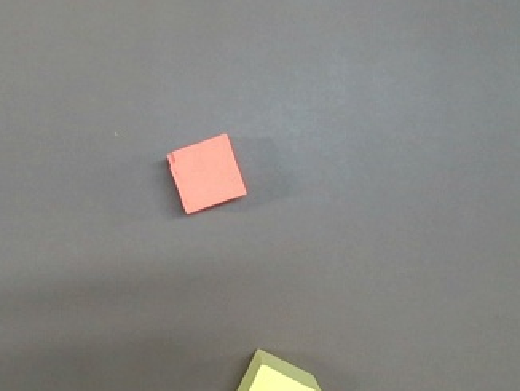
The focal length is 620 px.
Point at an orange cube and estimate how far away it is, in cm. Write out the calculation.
Location: (203, 168)
Opposite edges: (175, 184), (236, 164)
Size in pixels = sqrt((236 - 175)^2 + (184 - 164)^2) = 64 px
True size: about 5.8 cm
Depth = focal length * true size / size in pixels = 620 * 5.8 / 64 = 56.2 cm
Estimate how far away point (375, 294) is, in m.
0.623
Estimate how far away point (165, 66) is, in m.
0.631
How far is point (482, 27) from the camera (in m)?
0.623
